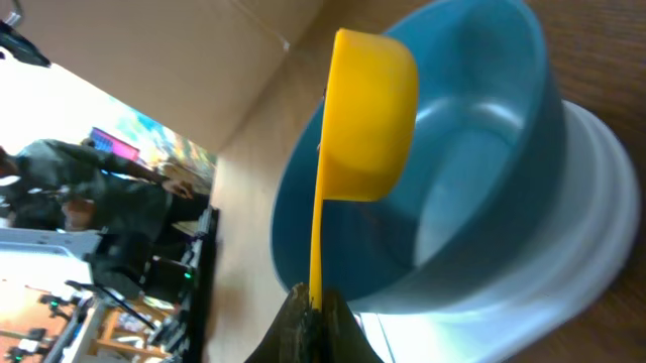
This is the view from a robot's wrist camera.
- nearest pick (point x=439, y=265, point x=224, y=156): Point x=439, y=265.
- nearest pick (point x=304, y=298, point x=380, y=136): Point x=304, y=298.
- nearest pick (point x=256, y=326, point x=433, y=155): Point x=433, y=155.
